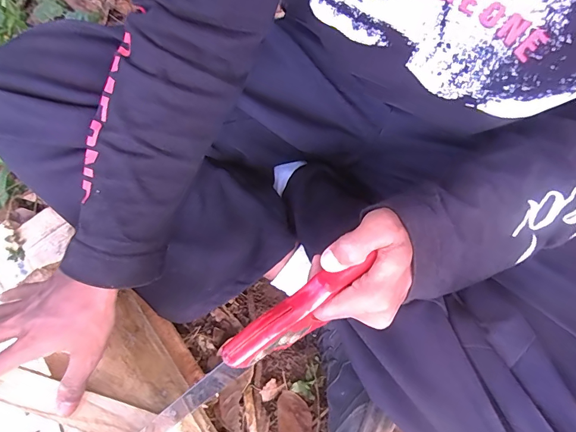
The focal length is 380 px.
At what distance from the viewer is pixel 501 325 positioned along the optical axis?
11.30 inches

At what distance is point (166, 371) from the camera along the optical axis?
0.361 m

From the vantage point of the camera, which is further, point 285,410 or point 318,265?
point 285,410

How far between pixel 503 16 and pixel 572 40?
43 millimetres

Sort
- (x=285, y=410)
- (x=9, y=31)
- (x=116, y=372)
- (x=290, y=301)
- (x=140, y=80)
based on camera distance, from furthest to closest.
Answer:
(x=9, y=31), (x=285, y=410), (x=116, y=372), (x=140, y=80), (x=290, y=301)

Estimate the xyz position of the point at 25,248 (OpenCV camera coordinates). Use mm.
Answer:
(-334, 41, 464)

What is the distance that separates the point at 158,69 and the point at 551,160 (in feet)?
1.021

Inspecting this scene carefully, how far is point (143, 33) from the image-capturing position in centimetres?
30.1

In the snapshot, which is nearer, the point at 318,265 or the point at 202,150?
the point at 318,265

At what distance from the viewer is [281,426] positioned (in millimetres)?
417

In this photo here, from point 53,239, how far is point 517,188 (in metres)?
0.505

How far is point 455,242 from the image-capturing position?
0.294 meters

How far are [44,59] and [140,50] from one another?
0.109 m

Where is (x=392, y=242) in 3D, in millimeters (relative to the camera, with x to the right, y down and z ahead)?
(73, 19, 271)

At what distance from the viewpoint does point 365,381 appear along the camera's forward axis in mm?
368

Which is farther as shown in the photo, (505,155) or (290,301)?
(505,155)

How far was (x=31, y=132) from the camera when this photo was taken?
33.6 centimetres

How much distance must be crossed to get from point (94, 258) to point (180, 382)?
15.5 centimetres

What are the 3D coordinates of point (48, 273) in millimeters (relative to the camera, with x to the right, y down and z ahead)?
(-268, 64, 407)

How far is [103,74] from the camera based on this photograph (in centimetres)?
36.9

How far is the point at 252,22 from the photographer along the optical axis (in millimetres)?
303

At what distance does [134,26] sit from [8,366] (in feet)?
0.984

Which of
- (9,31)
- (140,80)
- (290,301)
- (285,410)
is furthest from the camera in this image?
(9,31)
